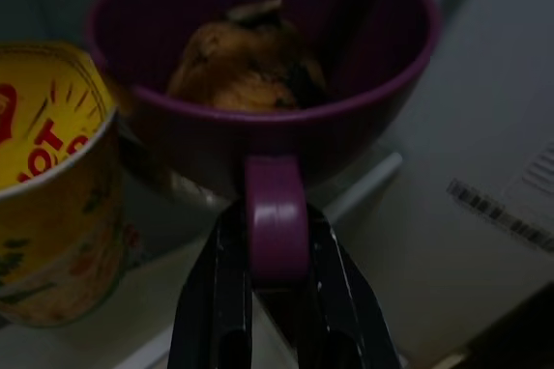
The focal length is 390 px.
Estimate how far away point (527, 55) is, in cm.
21.1
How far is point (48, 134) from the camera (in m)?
0.160
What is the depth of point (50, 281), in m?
0.146
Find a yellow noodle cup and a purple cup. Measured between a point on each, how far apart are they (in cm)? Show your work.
Yellow noodle cup: at (28, 225), depth: about 11.9 cm
Purple cup: at (367, 20), depth: about 13.9 cm
Offset across the image: about 13.0 cm
Depth offset = 13.9 - 11.9 = 2.0 cm
Distance = sqrt(offset across the image^2 + depth offset^2) = sqrt(13.0^2 + 2.0^2) = 13.2 cm
